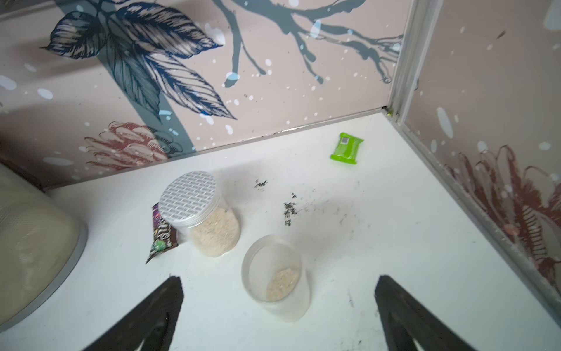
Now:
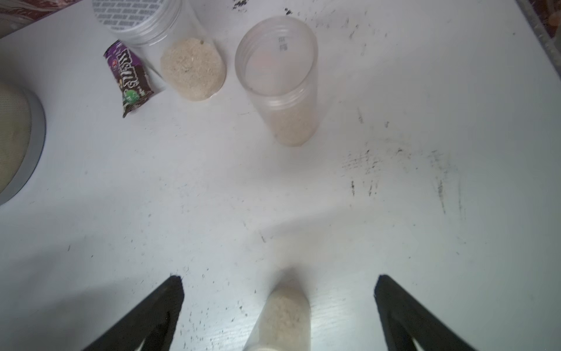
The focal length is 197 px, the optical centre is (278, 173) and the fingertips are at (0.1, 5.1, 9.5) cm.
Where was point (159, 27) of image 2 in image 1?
[198, 218]
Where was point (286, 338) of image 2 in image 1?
out of view
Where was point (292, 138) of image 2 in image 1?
[286, 317]
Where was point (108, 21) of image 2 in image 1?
[165, 213]
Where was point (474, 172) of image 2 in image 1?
out of view
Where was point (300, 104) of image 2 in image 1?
[290, 304]
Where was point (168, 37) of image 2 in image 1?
[202, 223]
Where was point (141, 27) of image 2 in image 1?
[186, 220]
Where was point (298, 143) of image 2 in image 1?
[292, 320]
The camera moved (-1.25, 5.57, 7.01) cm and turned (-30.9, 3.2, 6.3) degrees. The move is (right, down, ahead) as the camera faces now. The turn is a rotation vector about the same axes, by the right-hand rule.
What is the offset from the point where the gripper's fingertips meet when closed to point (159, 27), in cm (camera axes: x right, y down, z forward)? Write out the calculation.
Match in image 1: (198, 218)
Lens distortion: small, but non-square pixels can throw off triangulation
Depth by eye ≈ 18.3 cm
Right of the camera ≈ -11.2 cm
Down from the camera ≈ -12.7 cm
Offset = (right, down, depth) − fingertips = (-11.2, -12.7, 18.3) − (0.1, 5.1, 9.5) = (-11.3, -17.8, 8.8) cm
Between the fingers? no
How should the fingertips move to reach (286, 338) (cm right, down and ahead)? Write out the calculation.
Match in image 1: out of view, so can't triangulate
Depth by eye ≈ 15.1 cm
Right of the camera ≈ 0.6 cm
Down from the camera ≈ 11.8 cm
Offset = (right, down, depth) − fingertips = (0.6, 11.8, 15.1) − (0.1, 5.1, 9.5) = (0.5, 6.7, 5.6) cm
Between the fingers? no
